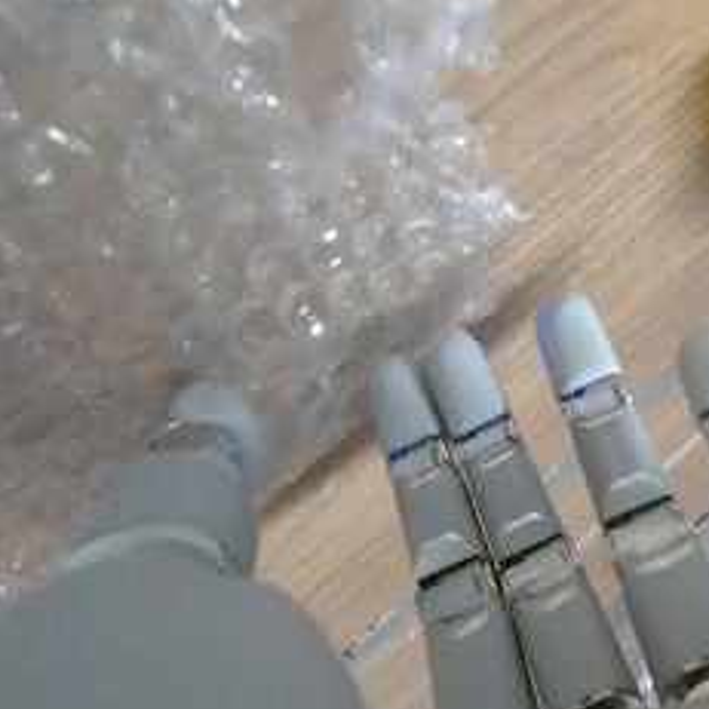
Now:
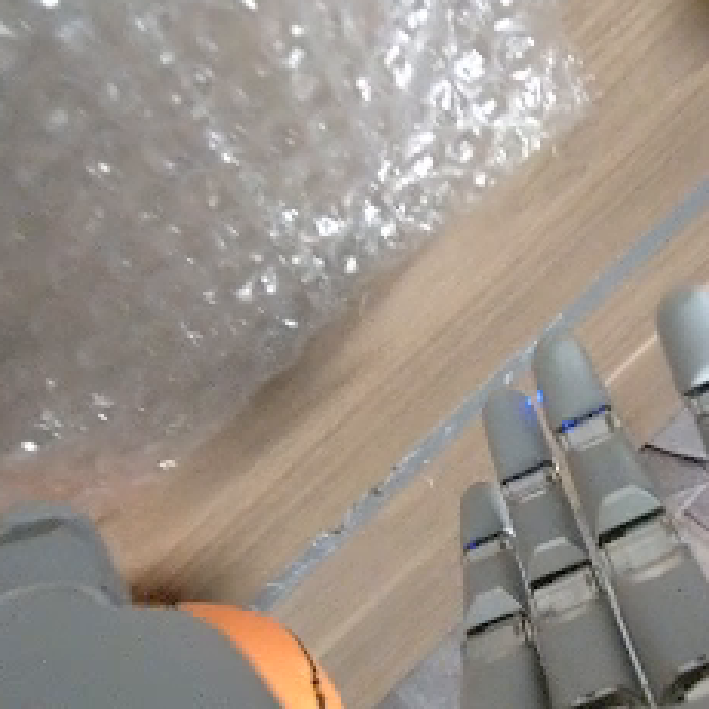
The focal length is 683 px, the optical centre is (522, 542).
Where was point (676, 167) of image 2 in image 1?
[682, 321]
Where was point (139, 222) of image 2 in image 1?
[56, 440]
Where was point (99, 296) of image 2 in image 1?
[7, 516]
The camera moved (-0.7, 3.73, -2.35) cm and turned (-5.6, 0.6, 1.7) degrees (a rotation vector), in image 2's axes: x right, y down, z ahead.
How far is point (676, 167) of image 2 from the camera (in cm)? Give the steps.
Match in image 1: (682, 321)
Lens distortion: small, but non-square pixels can throw off triangulation
Depth ≈ 30.2 cm
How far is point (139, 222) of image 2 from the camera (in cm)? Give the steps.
Match in image 1: (56, 440)
Lens distortion: small, but non-square pixels can throw off triangulation
Depth ≈ 15.3 cm
